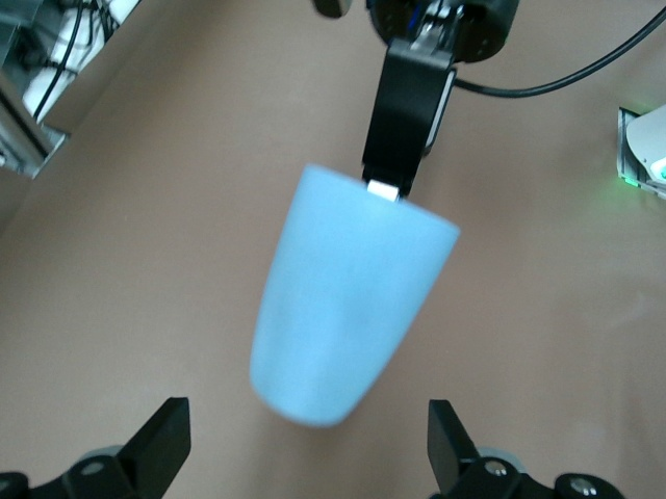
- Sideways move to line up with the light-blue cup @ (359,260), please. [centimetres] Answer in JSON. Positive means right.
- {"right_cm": 2.4}
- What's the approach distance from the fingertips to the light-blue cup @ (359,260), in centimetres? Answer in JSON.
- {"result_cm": 7.6}
